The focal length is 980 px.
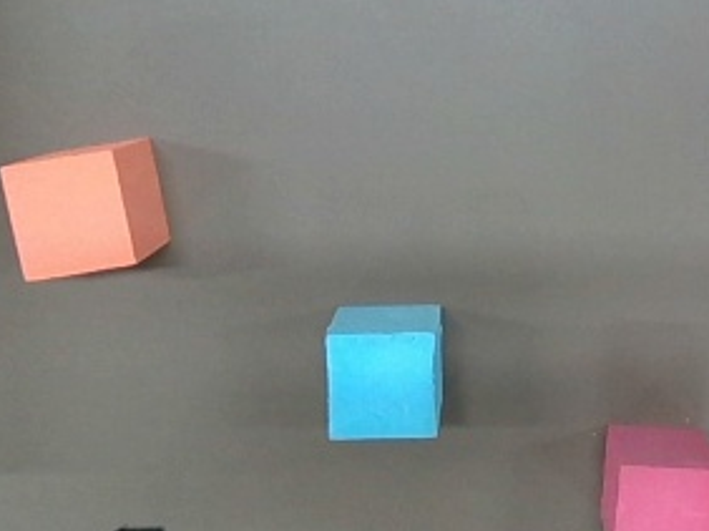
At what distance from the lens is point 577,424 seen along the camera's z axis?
59.3 centimetres

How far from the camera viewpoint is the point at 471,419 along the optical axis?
1.971ft

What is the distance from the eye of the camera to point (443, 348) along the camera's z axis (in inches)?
23.30

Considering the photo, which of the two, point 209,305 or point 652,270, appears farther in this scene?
point 209,305

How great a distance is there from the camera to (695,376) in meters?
0.576

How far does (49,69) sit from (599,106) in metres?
0.316

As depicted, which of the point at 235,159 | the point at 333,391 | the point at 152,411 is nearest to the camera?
the point at 333,391

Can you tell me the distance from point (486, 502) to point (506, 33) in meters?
0.286

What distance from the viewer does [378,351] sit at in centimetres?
53.3

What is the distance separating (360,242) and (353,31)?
0.404ft

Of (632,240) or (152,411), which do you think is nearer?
(632,240)

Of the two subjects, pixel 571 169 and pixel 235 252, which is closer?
pixel 571 169

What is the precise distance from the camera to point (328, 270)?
59.0 cm

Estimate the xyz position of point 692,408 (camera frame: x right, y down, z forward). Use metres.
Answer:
(0.207, 0.089, 0.581)

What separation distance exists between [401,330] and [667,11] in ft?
0.772

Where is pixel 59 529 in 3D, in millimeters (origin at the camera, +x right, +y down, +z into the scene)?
(-177, 161, 650)

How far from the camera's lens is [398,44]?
55.4 cm

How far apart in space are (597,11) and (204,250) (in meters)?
0.268

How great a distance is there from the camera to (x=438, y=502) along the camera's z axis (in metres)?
0.615

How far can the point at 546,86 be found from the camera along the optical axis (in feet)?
1.798

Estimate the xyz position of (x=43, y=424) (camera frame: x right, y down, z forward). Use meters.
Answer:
(-0.183, 0.094, 0.635)

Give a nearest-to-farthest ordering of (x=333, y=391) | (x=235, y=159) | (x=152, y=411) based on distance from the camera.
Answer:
(x=333, y=391), (x=235, y=159), (x=152, y=411)

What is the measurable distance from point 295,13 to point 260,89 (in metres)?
0.048
